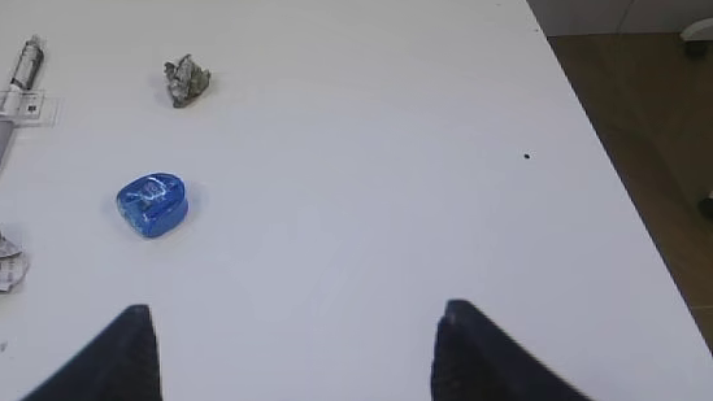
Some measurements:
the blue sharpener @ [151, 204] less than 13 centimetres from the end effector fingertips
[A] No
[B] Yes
A
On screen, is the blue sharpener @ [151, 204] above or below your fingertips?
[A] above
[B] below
A
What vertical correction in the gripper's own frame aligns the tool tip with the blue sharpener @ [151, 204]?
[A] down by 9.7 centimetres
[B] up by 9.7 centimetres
A
